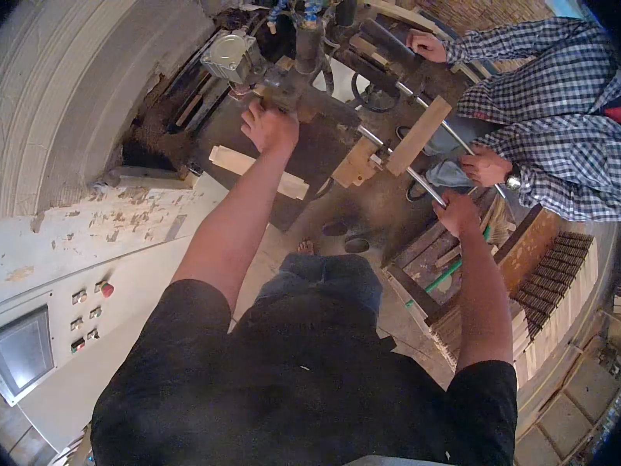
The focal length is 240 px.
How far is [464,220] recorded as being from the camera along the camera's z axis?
1.398 feet

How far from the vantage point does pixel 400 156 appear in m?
0.468

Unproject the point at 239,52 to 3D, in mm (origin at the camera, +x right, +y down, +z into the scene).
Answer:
(-118, -310, 308)

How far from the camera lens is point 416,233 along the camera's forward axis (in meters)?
1.274

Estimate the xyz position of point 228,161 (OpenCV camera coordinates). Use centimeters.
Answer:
(-18.5, -16.3, 50.2)

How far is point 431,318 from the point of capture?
679mm

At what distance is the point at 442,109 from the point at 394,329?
1.436 metres

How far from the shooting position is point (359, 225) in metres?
1.309

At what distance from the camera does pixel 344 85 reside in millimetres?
1096

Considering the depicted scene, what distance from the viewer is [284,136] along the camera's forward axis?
438 millimetres

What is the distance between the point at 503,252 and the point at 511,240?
6.1 cm

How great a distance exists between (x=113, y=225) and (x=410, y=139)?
0.647 meters

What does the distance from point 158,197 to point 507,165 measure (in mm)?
916

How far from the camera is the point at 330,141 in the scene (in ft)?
1.636

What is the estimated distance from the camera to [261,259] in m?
1.332

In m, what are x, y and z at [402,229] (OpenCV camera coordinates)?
(0.520, -0.022, 1.279)
